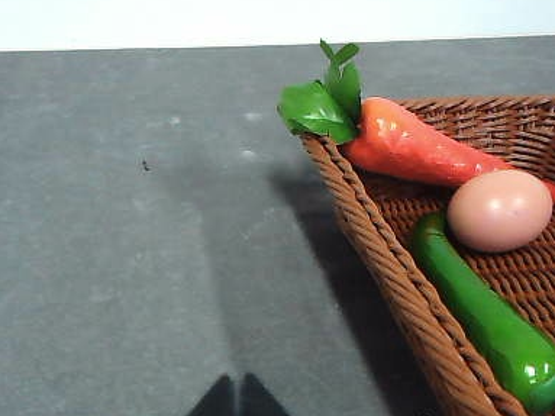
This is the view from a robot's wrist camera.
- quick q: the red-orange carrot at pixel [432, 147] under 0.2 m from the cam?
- nope
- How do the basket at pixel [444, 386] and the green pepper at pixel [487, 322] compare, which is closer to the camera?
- the basket
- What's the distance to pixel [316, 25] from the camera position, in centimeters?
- approximately 74.7 cm
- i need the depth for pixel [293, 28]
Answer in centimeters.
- approximately 74.2 cm
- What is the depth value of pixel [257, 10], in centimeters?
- approximately 72.4 cm
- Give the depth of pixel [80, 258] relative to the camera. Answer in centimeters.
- approximately 37.0 cm
